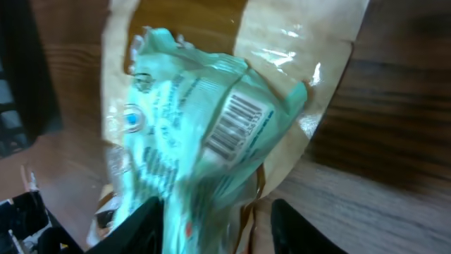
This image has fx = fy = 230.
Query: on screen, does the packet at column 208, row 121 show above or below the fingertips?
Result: In the photo, the packet at column 208, row 121 is above the fingertips.
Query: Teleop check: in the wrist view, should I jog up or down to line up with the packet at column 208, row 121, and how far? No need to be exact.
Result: The gripper-frame vertical offset from the gripper line to the packet at column 208, row 121 comes out to 36 mm up.
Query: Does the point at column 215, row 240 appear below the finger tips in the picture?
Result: Yes.
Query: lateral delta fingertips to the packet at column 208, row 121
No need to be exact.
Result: The horizontal offset in the image from the tool tip to the packet at column 208, row 121 is 6 mm to the left.
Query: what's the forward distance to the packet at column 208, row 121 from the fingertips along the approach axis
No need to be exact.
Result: The approach-axis offset between the TCP and the packet at column 208, row 121 is 10 mm.
